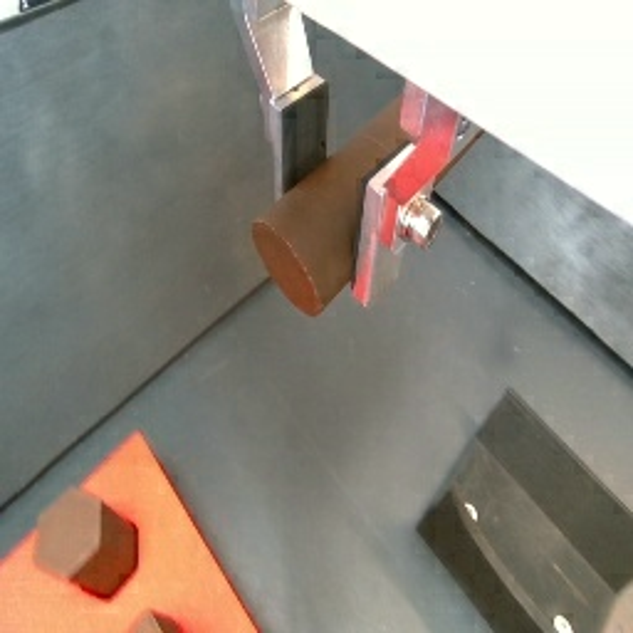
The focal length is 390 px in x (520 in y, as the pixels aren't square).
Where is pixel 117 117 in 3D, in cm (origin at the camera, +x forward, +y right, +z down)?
(29.5, -14.7, -11.6)

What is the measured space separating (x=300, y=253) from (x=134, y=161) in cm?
23.3

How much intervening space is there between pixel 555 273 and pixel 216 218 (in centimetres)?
32.8

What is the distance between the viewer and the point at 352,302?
0.377 metres

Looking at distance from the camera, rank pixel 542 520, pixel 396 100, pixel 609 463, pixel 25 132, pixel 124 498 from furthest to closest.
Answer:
pixel 609 463 → pixel 542 520 → pixel 25 132 → pixel 124 498 → pixel 396 100

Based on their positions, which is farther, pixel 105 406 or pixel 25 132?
pixel 105 406

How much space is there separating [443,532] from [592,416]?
18.1 centimetres

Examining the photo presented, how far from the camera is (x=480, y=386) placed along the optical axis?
0.344 metres

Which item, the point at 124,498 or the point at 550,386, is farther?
the point at 550,386

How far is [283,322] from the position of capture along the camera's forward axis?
1.193ft

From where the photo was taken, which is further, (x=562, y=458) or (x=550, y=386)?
(x=550, y=386)

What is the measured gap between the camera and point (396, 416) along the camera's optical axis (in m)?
0.329

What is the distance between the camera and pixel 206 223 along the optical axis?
0.339m

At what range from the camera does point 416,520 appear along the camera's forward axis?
0.293 meters

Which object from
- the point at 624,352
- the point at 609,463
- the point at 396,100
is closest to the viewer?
the point at 396,100

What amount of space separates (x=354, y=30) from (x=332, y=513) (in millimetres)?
263

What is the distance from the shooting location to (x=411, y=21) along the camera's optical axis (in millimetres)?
73

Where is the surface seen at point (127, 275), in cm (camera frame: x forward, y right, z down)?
(31.0, -14.6, -2.6)

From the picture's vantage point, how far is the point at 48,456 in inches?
11.53

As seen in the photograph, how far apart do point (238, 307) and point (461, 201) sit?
0.255m

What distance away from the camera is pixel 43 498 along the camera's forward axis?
289 millimetres

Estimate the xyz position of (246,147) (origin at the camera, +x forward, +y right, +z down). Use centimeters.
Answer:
(35.1, -5.7, -11.7)

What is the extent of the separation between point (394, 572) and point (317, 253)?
21.9cm
